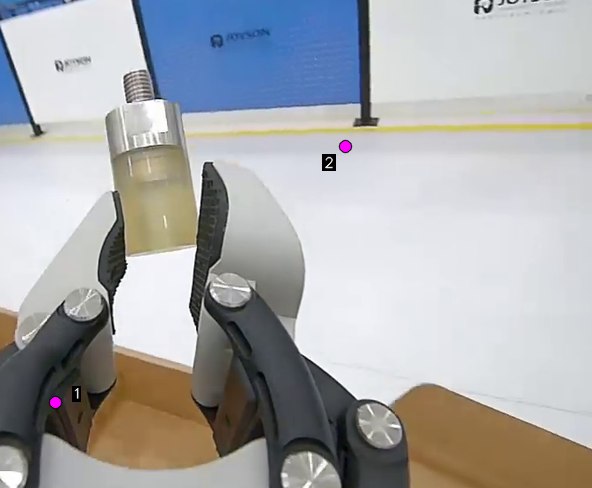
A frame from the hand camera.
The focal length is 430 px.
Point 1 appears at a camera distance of 7 cm.
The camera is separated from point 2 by 250 cm.
